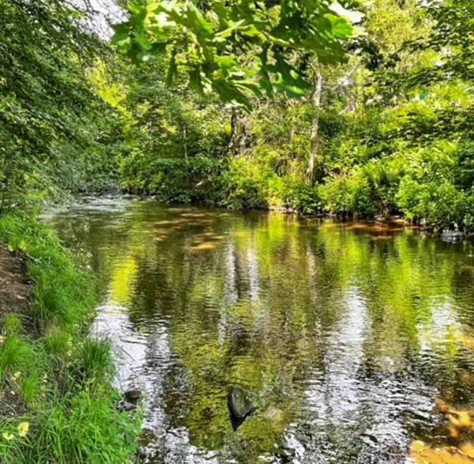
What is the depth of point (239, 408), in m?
4.41
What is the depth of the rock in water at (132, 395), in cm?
456.6
